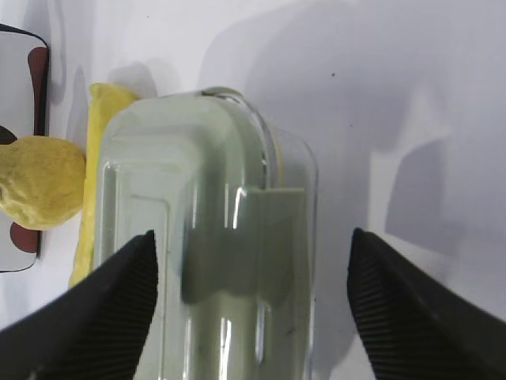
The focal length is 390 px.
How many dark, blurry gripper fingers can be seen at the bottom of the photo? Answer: There are two dark gripper fingers.
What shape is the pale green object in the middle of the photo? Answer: boxy with rounded corners
Does the spot near <209, 238> sit on the left-hand side of the gripper in this picture? Answer: Yes.
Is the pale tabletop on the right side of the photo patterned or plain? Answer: plain, with soft shadows
